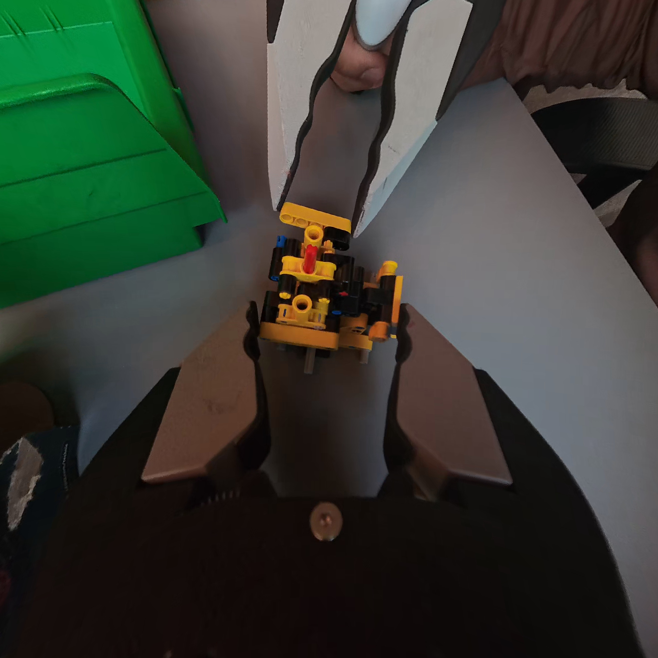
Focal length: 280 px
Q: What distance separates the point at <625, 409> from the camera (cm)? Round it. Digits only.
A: 18
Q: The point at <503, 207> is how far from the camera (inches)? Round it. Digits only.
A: 8
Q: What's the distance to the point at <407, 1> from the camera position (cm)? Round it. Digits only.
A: 13
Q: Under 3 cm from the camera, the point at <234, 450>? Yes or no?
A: no
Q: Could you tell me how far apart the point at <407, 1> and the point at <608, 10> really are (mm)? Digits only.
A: 202
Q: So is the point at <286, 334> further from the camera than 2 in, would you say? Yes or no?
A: yes
